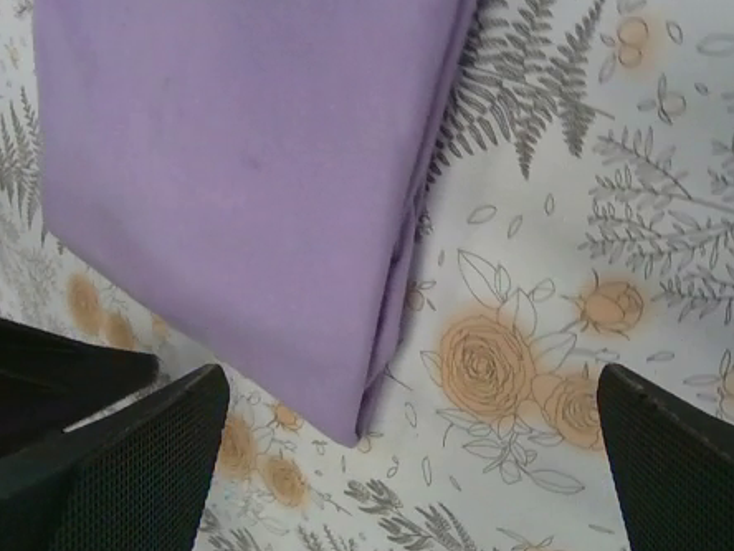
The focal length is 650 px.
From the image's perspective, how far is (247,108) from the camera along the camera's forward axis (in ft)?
0.87

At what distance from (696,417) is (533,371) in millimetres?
125

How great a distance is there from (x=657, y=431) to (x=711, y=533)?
24 mm

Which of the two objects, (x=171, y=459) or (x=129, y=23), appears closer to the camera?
(x=171, y=459)

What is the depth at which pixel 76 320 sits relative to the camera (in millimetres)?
435

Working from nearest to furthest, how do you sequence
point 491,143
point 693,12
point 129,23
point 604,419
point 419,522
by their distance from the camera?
point 604,419 → point 693,12 → point 491,143 → point 419,522 → point 129,23

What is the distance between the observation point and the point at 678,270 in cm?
19.0

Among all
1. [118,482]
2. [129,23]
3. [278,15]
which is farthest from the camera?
[129,23]

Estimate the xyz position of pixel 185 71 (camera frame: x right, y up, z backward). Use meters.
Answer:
(-0.076, 0.085, -0.282)

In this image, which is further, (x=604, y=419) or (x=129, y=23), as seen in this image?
(x=129, y=23)

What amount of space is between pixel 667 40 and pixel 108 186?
0.26m

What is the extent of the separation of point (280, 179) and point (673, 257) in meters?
0.15

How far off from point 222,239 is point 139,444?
0.614 ft

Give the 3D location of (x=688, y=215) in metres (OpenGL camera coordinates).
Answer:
(0.095, 0.018, -0.185)

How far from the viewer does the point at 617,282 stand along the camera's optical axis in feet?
0.67

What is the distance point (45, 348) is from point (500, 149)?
0.676 ft

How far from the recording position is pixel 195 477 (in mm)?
129

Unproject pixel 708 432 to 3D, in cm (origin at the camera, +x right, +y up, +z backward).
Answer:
(5.3, -2.4, -9.6)

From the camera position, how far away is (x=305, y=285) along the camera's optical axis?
0.865 feet

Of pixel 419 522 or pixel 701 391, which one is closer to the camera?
pixel 701 391

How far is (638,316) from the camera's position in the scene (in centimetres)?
20.0

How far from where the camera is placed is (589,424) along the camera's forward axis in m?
0.22

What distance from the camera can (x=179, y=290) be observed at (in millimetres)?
310
